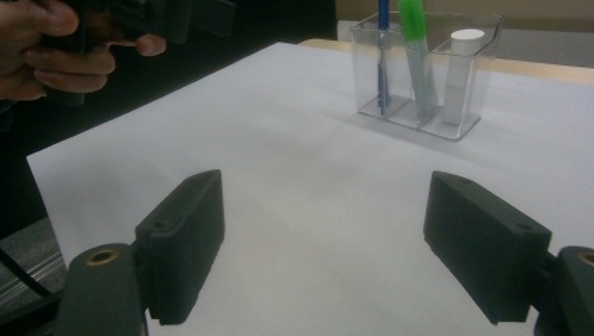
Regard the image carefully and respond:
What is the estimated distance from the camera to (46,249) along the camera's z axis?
1.287 m

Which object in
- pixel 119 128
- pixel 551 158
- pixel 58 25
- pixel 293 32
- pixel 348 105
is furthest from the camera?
pixel 293 32

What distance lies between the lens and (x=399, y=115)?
0.331 metres

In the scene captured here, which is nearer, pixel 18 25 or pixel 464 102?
pixel 18 25

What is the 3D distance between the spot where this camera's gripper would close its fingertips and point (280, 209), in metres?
0.163

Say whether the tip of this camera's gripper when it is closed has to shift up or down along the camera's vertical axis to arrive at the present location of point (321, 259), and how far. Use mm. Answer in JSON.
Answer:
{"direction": "down", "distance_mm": 60}

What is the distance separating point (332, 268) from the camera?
0.707 ft

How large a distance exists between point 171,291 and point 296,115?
1.127 ft

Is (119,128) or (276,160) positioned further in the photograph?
(119,128)

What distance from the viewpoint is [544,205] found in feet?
0.735

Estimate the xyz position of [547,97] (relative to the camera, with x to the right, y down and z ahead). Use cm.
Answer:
(27.5, -7.8, 33.2)

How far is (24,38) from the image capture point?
218mm

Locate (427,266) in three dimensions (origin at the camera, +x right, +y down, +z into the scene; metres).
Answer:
(0.088, 0.066, 0.203)

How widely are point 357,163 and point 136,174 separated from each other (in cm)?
25.5

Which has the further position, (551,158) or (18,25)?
(551,158)

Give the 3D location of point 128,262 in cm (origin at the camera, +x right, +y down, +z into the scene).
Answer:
(-3.5, 2.0, 6.3)

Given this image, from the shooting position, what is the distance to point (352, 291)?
0.200 m

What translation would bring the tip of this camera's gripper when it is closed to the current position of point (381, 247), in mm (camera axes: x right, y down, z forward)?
(53, 51, 109)

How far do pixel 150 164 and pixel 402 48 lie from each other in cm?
30.8

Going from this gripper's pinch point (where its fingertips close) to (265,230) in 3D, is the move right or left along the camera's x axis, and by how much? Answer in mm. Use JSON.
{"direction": "left", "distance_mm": 35}

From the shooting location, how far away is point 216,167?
0.339 m

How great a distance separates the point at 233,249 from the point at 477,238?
20.4 centimetres

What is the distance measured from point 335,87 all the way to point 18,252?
1574 millimetres

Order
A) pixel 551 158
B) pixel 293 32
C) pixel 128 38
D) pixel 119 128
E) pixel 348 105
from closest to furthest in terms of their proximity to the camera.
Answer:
pixel 128 38, pixel 551 158, pixel 348 105, pixel 119 128, pixel 293 32

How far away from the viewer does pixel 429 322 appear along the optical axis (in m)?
0.176

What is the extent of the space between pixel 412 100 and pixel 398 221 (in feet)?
0.452

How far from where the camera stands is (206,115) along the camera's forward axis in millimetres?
445
